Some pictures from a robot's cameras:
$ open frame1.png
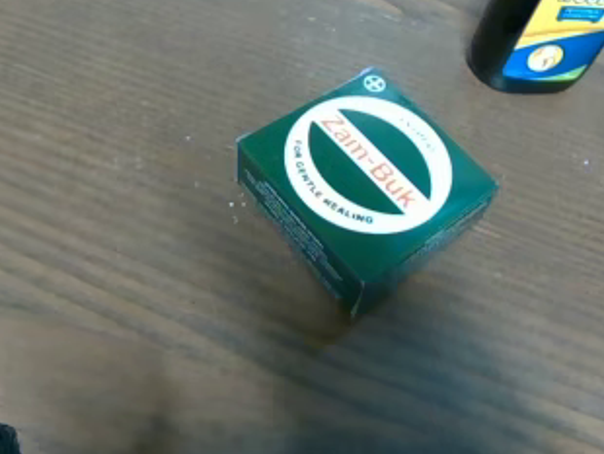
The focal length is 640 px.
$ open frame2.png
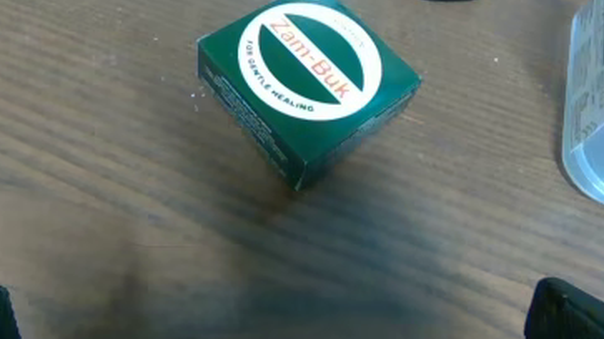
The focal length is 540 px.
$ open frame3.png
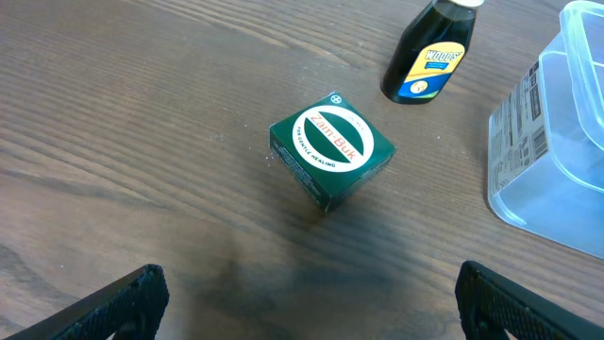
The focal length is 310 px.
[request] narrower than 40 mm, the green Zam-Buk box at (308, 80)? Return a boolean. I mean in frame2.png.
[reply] false
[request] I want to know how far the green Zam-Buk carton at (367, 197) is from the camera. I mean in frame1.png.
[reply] Depth: 202 mm.
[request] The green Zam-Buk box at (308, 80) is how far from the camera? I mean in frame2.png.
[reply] It's about 204 mm away.
